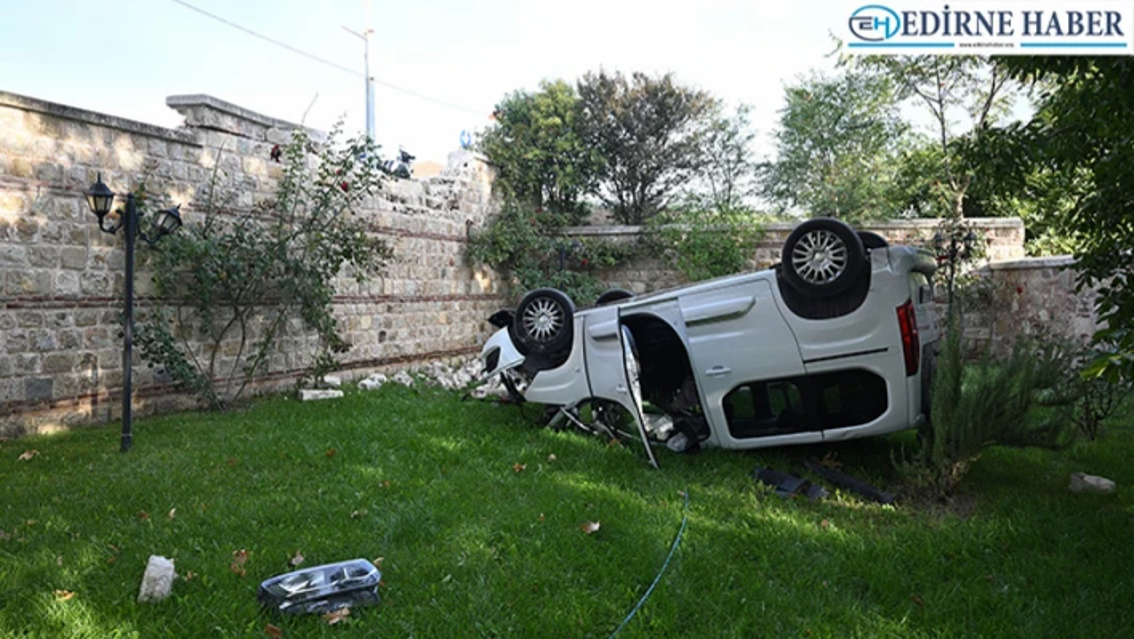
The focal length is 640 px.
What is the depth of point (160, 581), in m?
3.04
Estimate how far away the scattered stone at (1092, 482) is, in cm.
455.9
